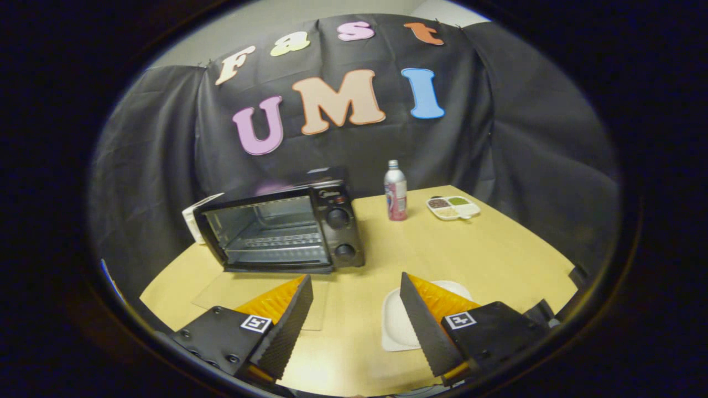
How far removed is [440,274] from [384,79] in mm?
819

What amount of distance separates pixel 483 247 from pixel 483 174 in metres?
0.623

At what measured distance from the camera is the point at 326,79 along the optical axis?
0.584 m

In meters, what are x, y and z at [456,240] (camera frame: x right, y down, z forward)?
(0.231, 0.092, 0.379)

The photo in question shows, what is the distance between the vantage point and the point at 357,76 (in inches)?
22.63

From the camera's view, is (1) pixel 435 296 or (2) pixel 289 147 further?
(2) pixel 289 147

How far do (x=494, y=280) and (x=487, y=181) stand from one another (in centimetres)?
73.7

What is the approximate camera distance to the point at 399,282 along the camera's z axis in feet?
0.964

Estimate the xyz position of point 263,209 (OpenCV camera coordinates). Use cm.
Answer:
(-29.0, 1.2, 49.7)

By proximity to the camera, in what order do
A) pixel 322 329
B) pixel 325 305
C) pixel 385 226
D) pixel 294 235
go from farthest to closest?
1. pixel 385 226
2. pixel 294 235
3. pixel 325 305
4. pixel 322 329

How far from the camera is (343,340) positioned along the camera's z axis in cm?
18.6

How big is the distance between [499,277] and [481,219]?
0.250 m

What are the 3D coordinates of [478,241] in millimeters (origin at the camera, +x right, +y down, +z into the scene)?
(283, 95, 351)

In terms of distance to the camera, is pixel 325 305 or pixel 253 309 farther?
pixel 325 305

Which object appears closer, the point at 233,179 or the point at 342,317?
the point at 342,317

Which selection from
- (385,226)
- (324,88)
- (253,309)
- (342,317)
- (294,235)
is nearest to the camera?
(253,309)

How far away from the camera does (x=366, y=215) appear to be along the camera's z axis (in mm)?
602

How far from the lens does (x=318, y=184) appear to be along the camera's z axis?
0.884ft

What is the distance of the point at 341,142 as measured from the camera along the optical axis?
2.312ft

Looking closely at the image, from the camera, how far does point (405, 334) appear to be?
17.8 cm

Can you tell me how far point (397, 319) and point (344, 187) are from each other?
0.789ft

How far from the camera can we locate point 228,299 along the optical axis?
25.8 centimetres

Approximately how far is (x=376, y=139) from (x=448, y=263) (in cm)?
59.8
